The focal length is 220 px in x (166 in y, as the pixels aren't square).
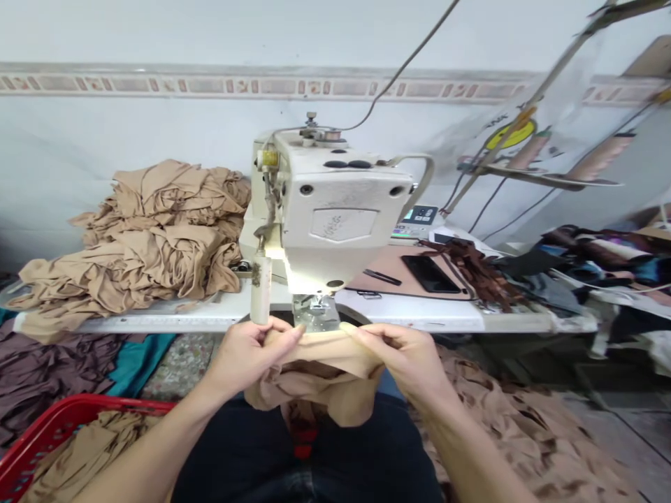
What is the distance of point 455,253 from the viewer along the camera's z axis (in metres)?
0.709

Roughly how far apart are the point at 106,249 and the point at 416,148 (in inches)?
36.45

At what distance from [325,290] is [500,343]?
1.466 metres

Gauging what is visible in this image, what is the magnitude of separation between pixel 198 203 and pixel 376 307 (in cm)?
56.7

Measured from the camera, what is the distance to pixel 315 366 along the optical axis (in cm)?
40.5

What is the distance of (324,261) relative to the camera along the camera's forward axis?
20.6 cm

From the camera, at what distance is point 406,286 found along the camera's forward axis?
574 millimetres

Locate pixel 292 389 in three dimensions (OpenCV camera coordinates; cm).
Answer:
(-7.9, 33.3, 39.3)

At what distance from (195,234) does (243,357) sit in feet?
1.318

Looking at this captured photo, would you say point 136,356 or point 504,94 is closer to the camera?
point 504,94

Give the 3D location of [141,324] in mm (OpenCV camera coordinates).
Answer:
(-391, 201, 370)

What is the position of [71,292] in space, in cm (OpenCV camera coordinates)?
(-46.0, 9.7, 29.0)

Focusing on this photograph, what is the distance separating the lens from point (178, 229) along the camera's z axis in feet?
1.554

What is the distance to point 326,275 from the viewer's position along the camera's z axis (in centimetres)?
22.5

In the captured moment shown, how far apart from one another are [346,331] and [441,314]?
1.021 feet

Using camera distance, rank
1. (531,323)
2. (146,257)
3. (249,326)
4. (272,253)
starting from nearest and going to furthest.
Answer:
(272,253), (249,326), (146,257), (531,323)

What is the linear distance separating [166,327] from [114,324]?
10.7 cm

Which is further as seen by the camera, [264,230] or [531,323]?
[531,323]

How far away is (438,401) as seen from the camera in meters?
0.260

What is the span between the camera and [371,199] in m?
0.161

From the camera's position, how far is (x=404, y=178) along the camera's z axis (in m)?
0.158

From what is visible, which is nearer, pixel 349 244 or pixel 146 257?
pixel 349 244

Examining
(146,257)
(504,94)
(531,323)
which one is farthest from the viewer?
(504,94)
